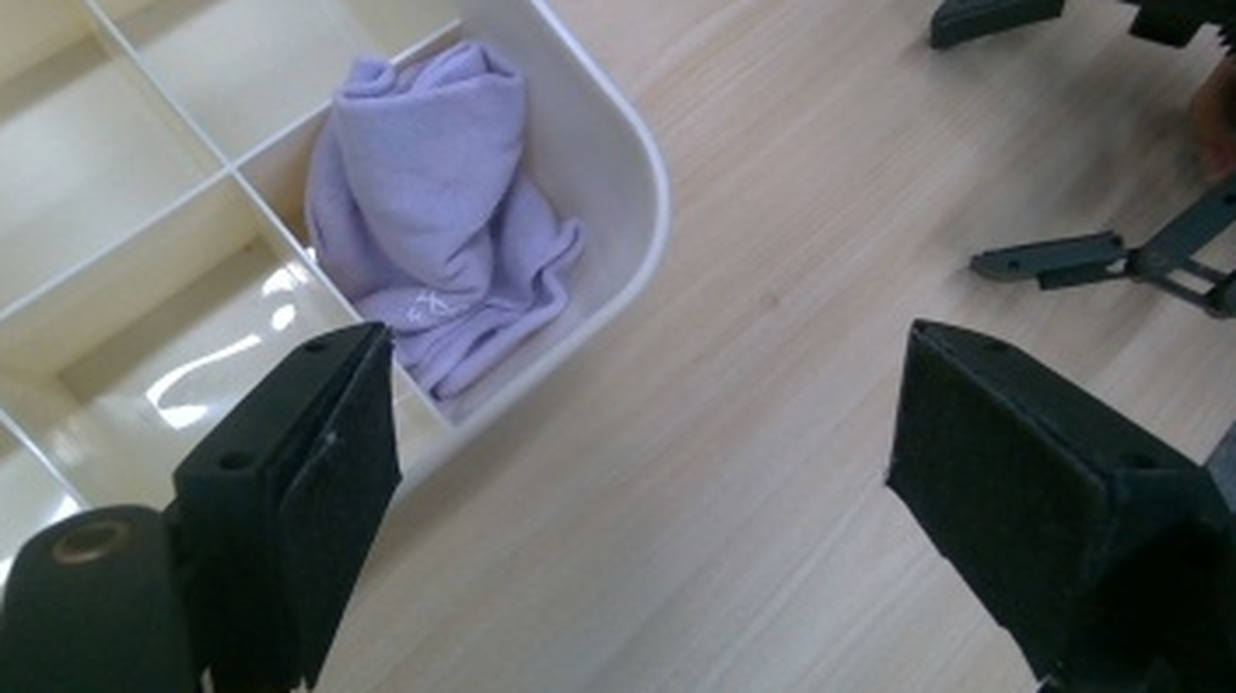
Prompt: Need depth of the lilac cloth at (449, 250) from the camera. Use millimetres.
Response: 155 millimetres

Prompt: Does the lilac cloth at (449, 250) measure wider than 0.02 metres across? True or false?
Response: true

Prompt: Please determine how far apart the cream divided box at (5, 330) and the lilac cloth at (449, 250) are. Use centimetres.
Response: 8.0 centimetres

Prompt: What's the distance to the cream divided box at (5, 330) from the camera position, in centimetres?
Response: 13.4 centimetres

